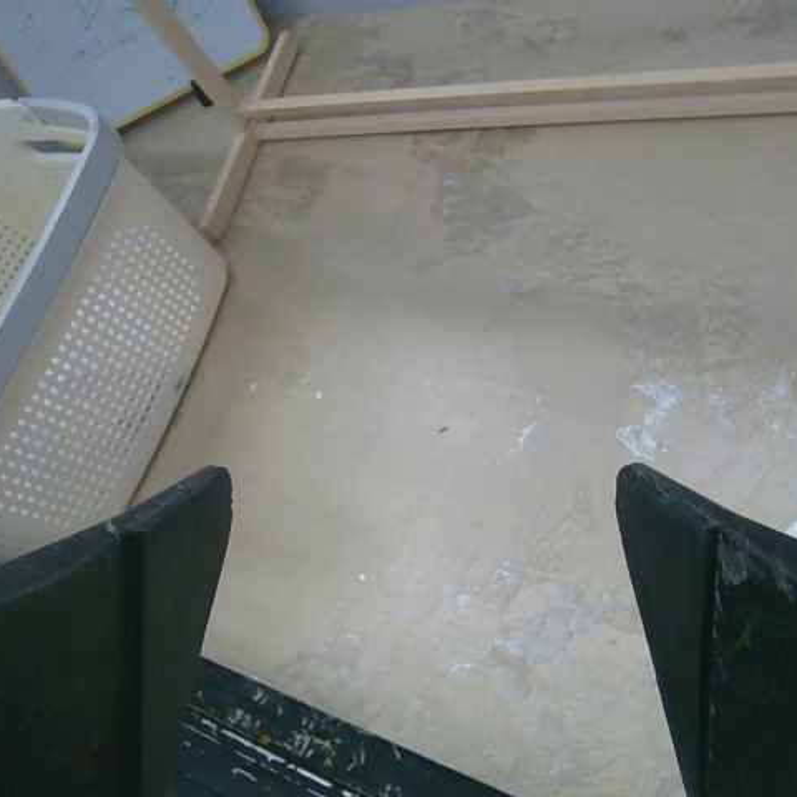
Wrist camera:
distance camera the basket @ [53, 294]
Roughly 46.8 centimeters
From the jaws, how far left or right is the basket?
26.9 centimeters to the left
